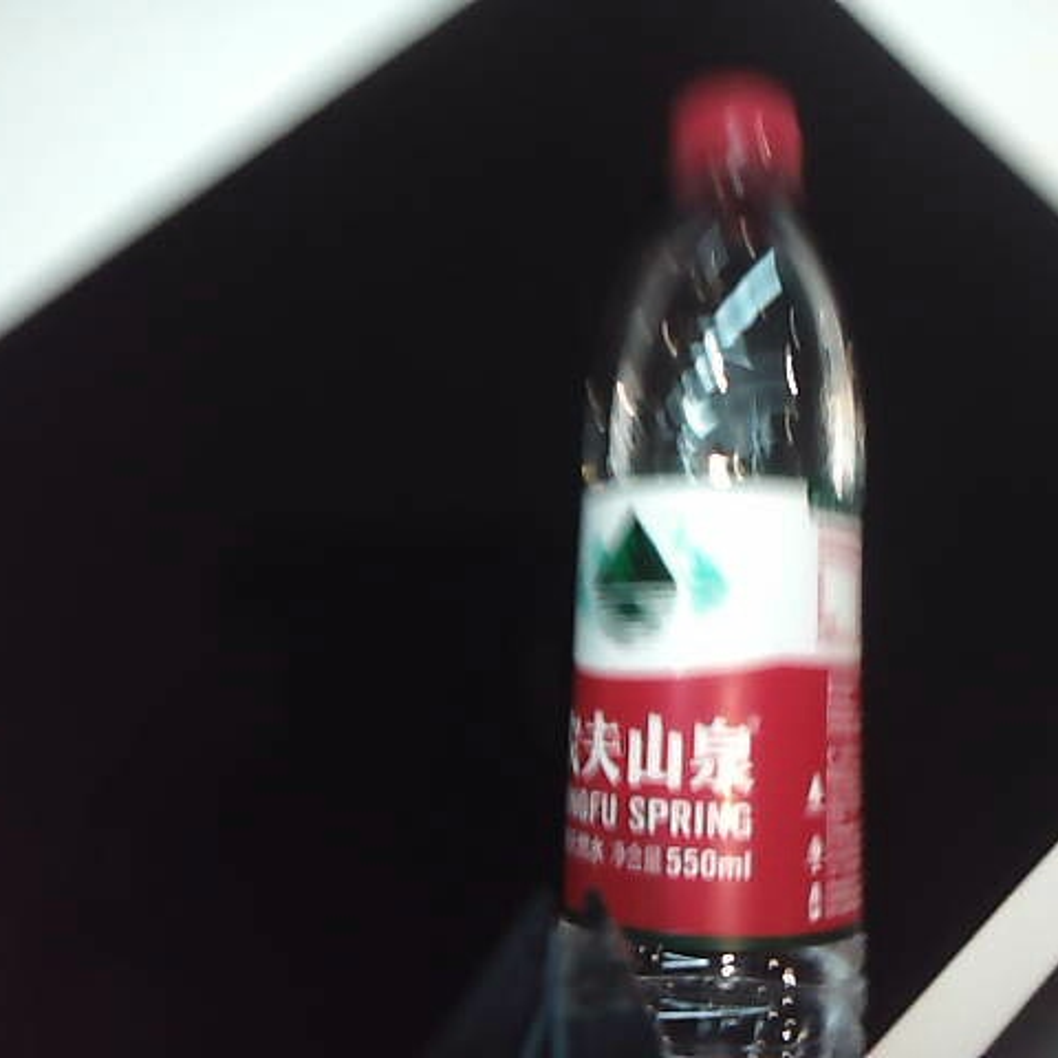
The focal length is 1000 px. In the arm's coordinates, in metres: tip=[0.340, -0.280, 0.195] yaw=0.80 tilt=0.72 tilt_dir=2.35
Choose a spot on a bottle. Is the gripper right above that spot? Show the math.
Bottle: pixel (706, 662)
Going straight down, the gripper lands at: (601, 834)
Offset right in the image ≈ 0.020 m
Offset up in the image ≈ 0.034 m
Image right, in the arm's axes = (cos(yaw), sin(yaw)) = (cos(0.80), sin(0.80)) = (0.697, 0.717)
Image up, in the arm's axes = (-sin(yaw), cos(yaw)) = (-0.717, 0.697)
Move = offset right × image right + offset up × image up = 0.020 × (0.697, 0.717) + 0.034 × (-0.717, 0.697) = (-0.010, 0.038) m
Goal = tip + move = (0.340, -0.280) + (-0.010, 0.038) = (0.330, -0.242) m
Distance to move = √((-0.010)² + 0.038²) = 0.039 m
Lined up (within 0.02 m)? 0.039 ≥ 0.02, so no
